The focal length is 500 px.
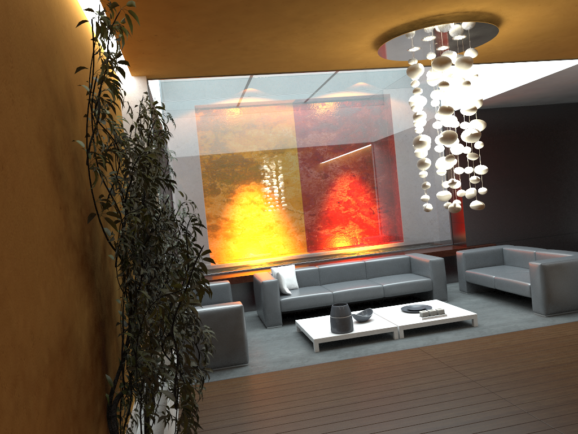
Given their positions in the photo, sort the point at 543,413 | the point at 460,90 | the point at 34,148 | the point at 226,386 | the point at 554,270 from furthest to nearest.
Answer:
the point at 460,90, the point at 554,270, the point at 226,386, the point at 543,413, the point at 34,148

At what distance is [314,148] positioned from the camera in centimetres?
877

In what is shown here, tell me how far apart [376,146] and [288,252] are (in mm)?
2478

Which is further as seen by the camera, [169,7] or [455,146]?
[455,146]

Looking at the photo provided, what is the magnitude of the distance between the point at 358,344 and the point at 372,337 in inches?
12.3

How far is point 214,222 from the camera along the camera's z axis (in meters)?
8.45

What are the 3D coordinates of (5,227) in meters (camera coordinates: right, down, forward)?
(-0.80, 0.03, 1.42)

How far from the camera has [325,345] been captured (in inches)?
229

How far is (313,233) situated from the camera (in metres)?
8.78

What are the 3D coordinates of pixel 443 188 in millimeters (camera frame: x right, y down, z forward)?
(2855, -527, 9258)

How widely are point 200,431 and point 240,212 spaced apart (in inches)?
197

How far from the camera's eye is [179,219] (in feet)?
27.3

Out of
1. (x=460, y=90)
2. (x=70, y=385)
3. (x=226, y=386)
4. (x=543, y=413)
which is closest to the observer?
(x=70, y=385)

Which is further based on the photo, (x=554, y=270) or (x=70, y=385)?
(x=554, y=270)

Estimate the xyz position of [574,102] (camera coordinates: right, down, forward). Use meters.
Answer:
(5.23, -2.10, 9.16)

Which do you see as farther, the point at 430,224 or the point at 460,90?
the point at 430,224

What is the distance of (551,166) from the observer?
915cm

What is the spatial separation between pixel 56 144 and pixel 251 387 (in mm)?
3254

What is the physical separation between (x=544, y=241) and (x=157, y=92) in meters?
7.20

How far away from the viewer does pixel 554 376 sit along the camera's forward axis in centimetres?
422

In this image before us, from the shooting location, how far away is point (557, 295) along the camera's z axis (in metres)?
6.06

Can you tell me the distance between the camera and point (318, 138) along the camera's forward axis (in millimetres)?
8783

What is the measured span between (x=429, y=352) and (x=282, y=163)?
14.7 feet
